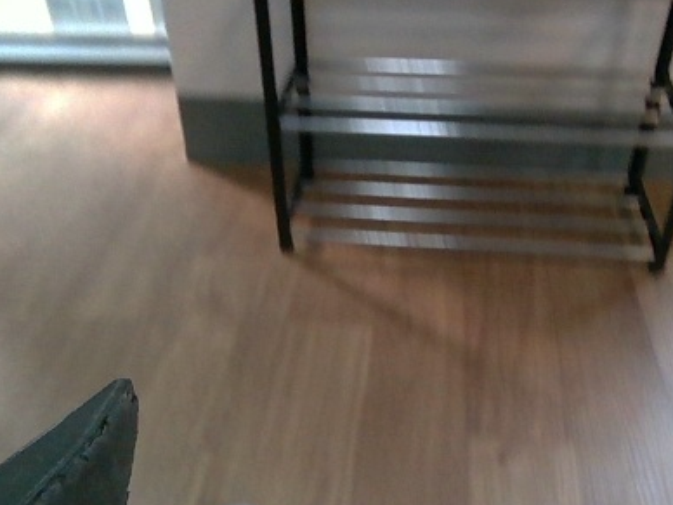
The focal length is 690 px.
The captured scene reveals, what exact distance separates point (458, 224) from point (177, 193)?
469 mm

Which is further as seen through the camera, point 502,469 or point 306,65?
point 306,65

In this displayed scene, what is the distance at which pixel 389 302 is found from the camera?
91.1 cm

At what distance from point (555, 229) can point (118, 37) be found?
1080mm

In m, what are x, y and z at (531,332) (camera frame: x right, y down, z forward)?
(0.245, 0.100, 0.856)

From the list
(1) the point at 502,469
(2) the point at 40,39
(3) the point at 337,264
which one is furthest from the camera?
(2) the point at 40,39

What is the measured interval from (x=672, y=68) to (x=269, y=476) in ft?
2.77

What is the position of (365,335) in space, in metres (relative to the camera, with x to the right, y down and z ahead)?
(0.036, 0.103, 0.859)

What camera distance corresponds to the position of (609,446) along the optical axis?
2.342ft

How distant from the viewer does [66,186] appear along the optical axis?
3.947 ft

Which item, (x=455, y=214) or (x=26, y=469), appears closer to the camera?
(x=26, y=469)

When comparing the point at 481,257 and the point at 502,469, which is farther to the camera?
the point at 481,257

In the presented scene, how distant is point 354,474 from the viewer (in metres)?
0.70

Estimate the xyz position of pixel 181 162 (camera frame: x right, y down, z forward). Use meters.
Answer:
(-0.281, -0.164, 1.269)

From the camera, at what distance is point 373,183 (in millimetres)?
1184

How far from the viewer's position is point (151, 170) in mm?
1246

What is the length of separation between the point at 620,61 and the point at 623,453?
0.61m

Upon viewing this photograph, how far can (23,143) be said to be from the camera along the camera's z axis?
1.35 meters

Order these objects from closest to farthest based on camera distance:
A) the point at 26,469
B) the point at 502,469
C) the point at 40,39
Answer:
the point at 26,469 → the point at 502,469 → the point at 40,39

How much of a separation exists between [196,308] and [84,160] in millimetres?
526

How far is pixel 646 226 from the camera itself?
3.430 ft

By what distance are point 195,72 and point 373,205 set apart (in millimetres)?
370

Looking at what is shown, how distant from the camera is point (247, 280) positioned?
0.96 metres
